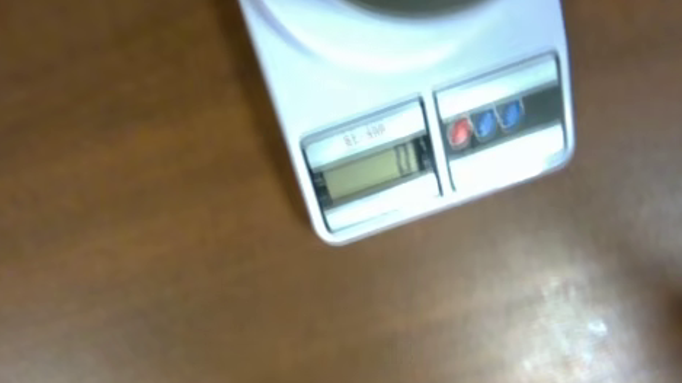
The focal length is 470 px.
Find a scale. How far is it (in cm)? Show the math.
Pixel: (420, 82)
Endpoints: (281, 124), (563, 32)
Size in pixels = √((563 − 281)² + (124 − 32)²) = 297 px
Actual size ≈ 15.2 cm
Distance = focal length × actual size ÷ size in pixels = 470 × 15.2 ÷ 297 = 24.1 cm
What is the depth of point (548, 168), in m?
0.264
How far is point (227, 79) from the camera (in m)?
0.258
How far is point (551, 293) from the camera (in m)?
0.300
